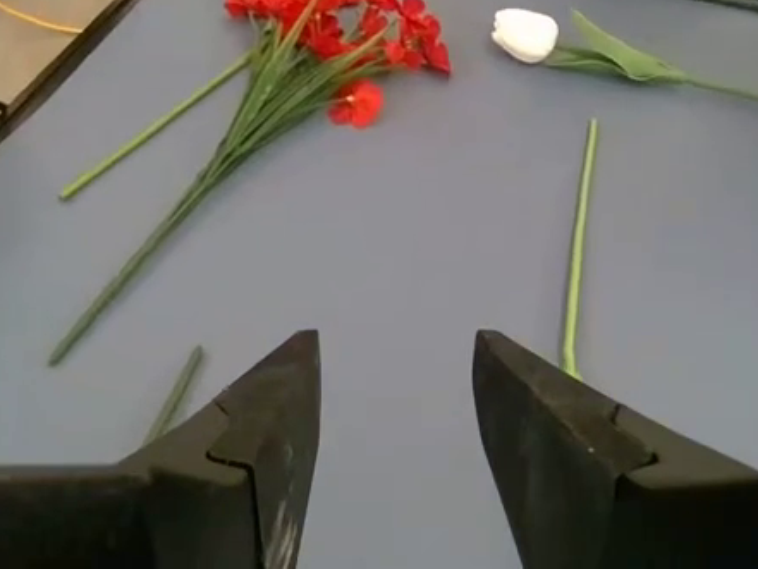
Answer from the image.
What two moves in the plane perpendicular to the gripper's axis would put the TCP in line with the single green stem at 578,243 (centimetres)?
12.0 to the right and 4.4 down

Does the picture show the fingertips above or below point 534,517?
above

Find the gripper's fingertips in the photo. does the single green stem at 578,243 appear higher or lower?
higher

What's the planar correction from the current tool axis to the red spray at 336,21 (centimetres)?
1.8 to the left and 7.7 up

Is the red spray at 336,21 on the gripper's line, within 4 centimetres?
no

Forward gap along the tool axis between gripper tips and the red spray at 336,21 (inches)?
12.5

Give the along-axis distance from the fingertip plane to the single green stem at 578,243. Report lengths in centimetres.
20.0

